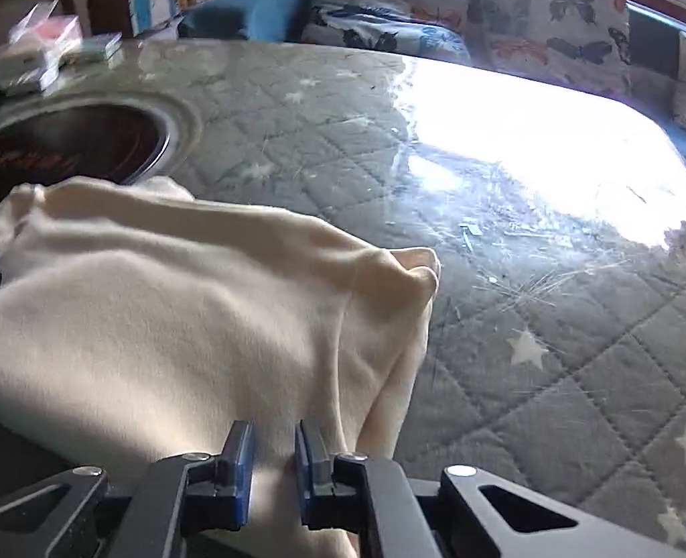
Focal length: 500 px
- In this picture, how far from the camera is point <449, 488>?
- 0.08 m
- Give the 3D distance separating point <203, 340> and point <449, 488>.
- 0.13 m
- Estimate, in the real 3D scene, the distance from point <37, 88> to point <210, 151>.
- 0.31 m
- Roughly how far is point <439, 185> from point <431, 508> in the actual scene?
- 0.31 m
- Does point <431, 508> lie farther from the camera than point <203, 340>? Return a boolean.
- false
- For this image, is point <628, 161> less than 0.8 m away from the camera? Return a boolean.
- true
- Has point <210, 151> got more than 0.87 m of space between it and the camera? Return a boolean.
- false
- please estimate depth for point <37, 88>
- 0.51 m
